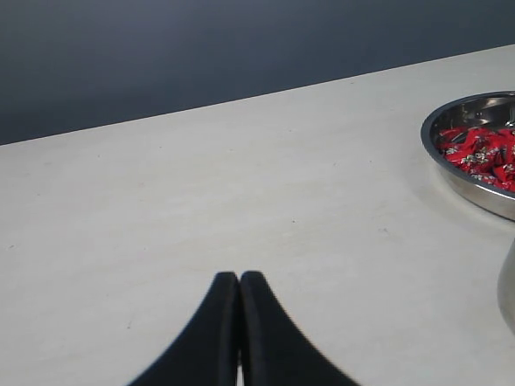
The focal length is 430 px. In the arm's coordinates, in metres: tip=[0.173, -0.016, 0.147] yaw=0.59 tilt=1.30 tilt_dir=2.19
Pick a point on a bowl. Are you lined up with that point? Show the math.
Bowl: at (471, 187)
Spot straight below the gripper: below the picture
Gap right in the picture ≈ 0.201 m
Gap up in the picture ≈ 0.243 m
Picture right, in the arm's axes = (cos(yaw), sin(yaw)) = (cos(0.59), sin(0.59)) = (0.831, 0.556)
Picture up, in the arm's axes = (-sin(yaw), cos(yaw)) = (-0.556, 0.831)
Move = gap right * picture right + gap up * picture up = 0.201 * (0.831, 0.556) + 0.243 * (-0.556, 0.831) = (0.032, 0.314) m
New position = tip + move = (0.173, -0.016) + (0.032, 0.314) = (0.205, 0.298) m
Length of the move = sqrt(0.032^2 + 0.314^2) = 0.316 m
Lined up (within 0.02 m)? 0.316 >= 0.02, so no
